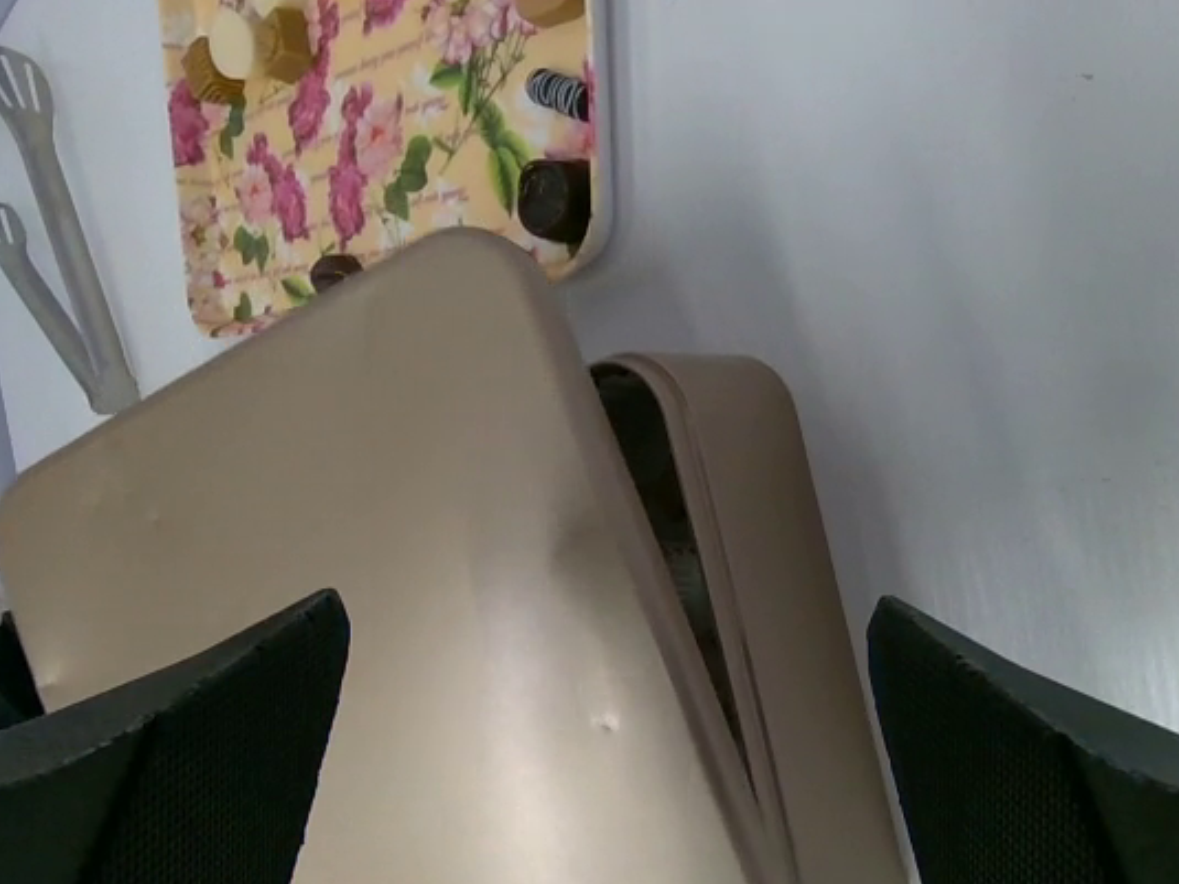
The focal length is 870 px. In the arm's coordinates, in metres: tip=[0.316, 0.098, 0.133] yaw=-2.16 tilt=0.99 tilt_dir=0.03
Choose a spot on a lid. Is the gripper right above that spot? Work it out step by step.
Lid: at (532, 865)
Where the gripper would land: (892, 544)
Gap right in the picture ≈ -0.033 m
Gap up in the picture ≈ -0.063 m
Picture right, in the arm's axes = (cos(yaw), sin(yaw)) = (cos(-2.16), sin(-2.16)) = (-0.556, -0.831)
Picture up, in the arm's axes = (-sin(yaw), cos(yaw)) = (0.831, -0.556)
Move = gap right × picture right + gap up × picture up = -0.033 × (-0.556, -0.831) + (-0.063) × (0.831, -0.556) = (-0.034, 0.062) m
Goal = tip + move = (0.316, 0.098) + (-0.034, 0.062) = (0.282, 0.160) m
Distance to move = √((-0.034)² + 0.062²) = 0.071 m
Lined up (within 0.02 m)? 0.071 ≥ 0.02, so no
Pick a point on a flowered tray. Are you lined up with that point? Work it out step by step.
Flowered tray: at (408, 131)
Where the gripper would land: (892, 544)
Gap right in the picture ≈ -0.200 m
Gap up in the picture ≈ 0.145 m
Picture right, in the arm's axes = (cos(yaw), sin(yaw)) = (cos(-2.16), sin(-2.16)) = (-0.556, -0.831)
Picture up, in the arm's axes = (-sin(yaw), cos(yaw)) = (0.831, -0.556)
Move = gap right × picture right + gap up × picture up = -0.200 × (-0.556, -0.831) + 0.145 × (0.831, -0.556) = (0.232, 0.086) m
Goal = tip + move = (0.316, 0.098) + (0.232, 0.086) = (0.548, 0.184) m
Distance to move = √(0.232² + 0.086²) = 0.247 m
Lined up (within 0.02 m)? 0.247 ≥ 0.02, so no
